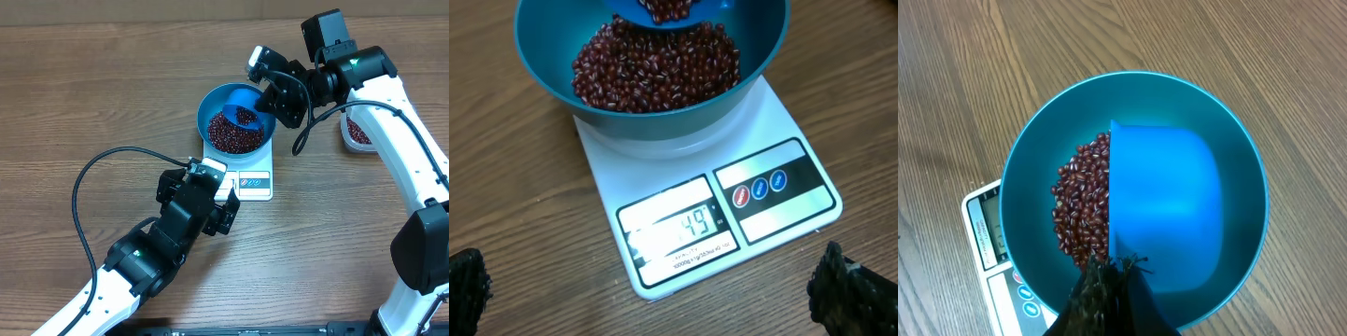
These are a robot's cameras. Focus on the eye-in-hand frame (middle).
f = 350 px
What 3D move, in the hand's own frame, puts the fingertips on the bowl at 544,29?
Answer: left: 78 millimeters / up: 41 millimeters / forward: 179 millimeters
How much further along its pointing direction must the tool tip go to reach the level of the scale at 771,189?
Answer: 129 millimeters
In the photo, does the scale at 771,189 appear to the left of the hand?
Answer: no
